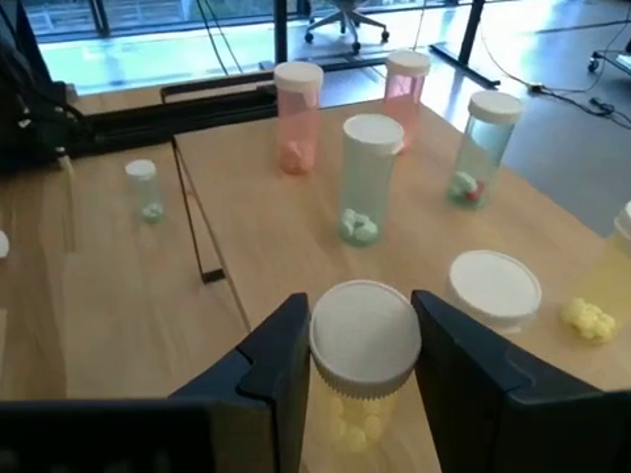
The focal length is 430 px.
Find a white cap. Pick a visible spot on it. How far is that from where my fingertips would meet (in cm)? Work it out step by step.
Where the fingertips would meet: pixel (363, 309), depth: about 10.9 cm
White cap: pixel (364, 343), depth: about 8.9 cm
Ahead = object depth - fingertip depth = 8.9 - 10.9 = -2.0 cm
Right of the fingertips: about -0.2 cm
Down from the fingertips: about 0.4 cm
Total distance = sqrt(ahead^2 + right^2 + down^2) = sqrt((-2.0)^2 + (-0.2)^2 + 0.4^2) = 2.0 cm
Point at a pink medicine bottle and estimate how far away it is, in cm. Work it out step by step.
Pixel: (297, 76)
Opposite edges: (298, 62), (298, 174)
Apparent span = 174 - 62 = 112 px
Actual span: about 6.4 cm
Distance from the camera = focal length * actual span / apparent span = 430 * 6.4 / 112 = 24.6 cm
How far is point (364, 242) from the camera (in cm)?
22.1
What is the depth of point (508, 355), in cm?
7.1
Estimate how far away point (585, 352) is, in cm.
18.4
